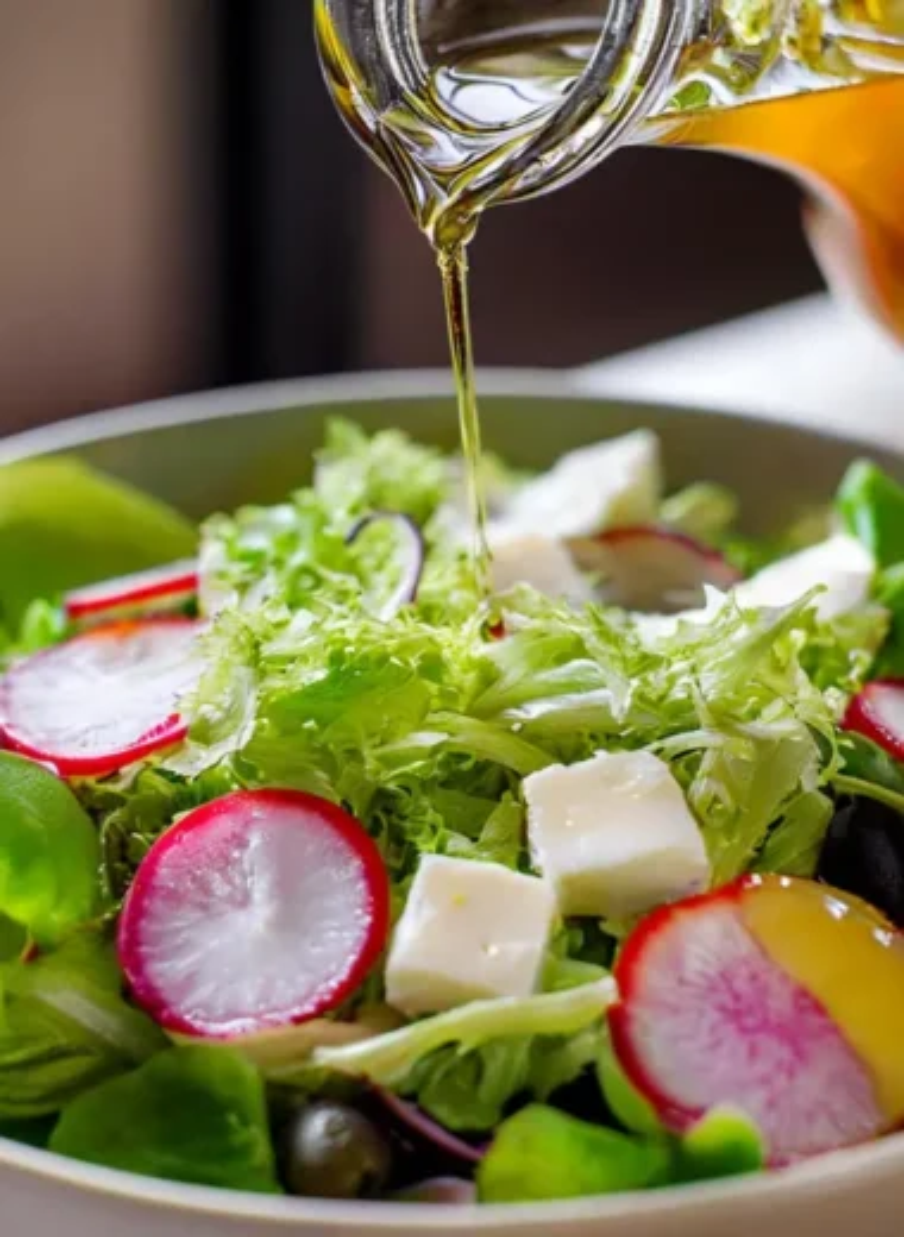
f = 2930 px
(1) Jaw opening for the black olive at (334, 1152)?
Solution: Around 0.013 meters, I'd say.
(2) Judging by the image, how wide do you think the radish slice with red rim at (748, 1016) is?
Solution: Looks like 0.036 meters.
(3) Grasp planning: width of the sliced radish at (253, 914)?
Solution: About 0.034 meters.
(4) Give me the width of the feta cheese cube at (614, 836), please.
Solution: About 0.022 meters across.
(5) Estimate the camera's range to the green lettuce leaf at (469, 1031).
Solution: About 0.338 meters from the camera.
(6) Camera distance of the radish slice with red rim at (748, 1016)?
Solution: The depth is 0.339 meters.
